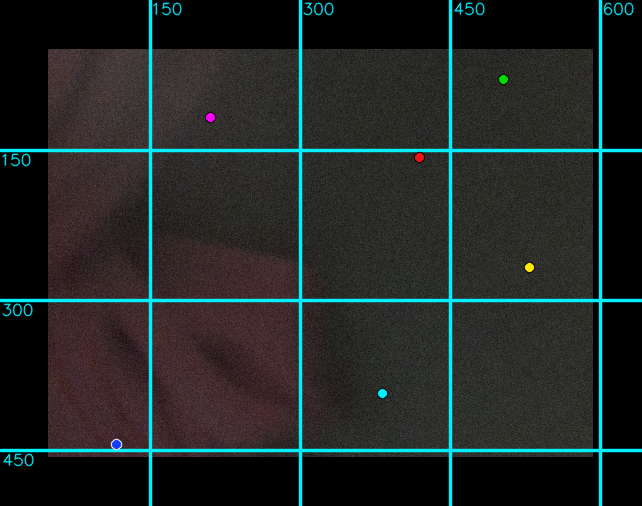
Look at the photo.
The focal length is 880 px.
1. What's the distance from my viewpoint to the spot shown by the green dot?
~18.0 cm
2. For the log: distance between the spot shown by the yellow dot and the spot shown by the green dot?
~4.0 cm
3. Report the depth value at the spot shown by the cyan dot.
~19.2 cm
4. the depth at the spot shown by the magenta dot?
~20.3 cm
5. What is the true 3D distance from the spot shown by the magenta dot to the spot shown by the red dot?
~5.0 cm
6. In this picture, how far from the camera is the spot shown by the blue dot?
~19.3 cm
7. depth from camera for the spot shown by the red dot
~18.7 cm
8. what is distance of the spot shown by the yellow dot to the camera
~17.9 cm
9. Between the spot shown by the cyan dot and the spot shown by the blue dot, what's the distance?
~5.7 cm
